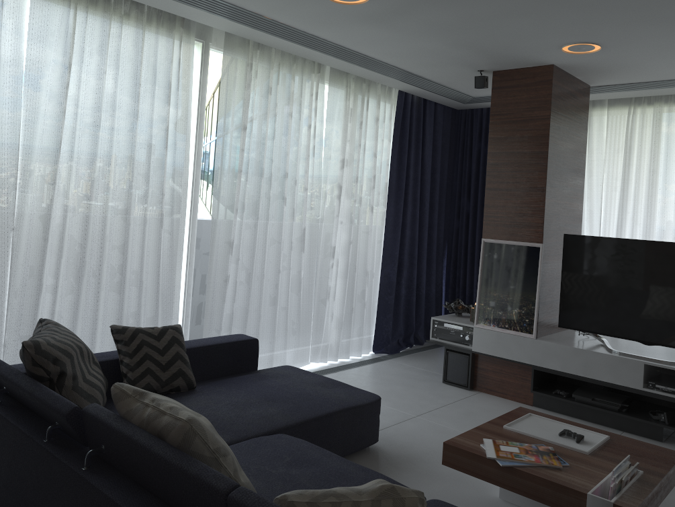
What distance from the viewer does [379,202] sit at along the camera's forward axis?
563 centimetres

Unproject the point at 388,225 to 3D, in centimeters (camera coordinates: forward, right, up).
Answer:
(576, 50, 27)

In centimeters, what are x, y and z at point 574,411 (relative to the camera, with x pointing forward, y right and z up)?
(431, 168, -111)

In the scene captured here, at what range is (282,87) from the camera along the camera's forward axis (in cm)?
462

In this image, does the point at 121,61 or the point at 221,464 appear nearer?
the point at 221,464

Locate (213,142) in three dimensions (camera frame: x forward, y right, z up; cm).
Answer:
(442, -94, 83)

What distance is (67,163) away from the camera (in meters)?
3.47

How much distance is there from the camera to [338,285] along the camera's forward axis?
535 centimetres

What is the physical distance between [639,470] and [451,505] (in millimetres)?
906

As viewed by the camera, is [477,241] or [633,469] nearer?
[633,469]

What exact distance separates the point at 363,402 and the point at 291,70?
8.57 ft

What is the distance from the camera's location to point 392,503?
1.58m

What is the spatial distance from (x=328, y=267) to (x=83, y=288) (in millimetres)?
2110

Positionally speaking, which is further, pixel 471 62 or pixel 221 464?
pixel 471 62

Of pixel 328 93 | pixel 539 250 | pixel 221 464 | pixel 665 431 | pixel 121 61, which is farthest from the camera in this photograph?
pixel 328 93

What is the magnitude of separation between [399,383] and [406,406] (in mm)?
557

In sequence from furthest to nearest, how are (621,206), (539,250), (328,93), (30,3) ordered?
1. (621,206)
2. (328,93)
3. (539,250)
4. (30,3)

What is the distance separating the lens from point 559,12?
3.25 meters

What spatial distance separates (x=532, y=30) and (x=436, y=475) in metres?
2.66

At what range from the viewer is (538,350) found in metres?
4.41

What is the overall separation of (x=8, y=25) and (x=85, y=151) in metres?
0.79

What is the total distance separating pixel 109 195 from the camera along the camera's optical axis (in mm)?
3694

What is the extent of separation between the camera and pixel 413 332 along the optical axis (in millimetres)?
6166
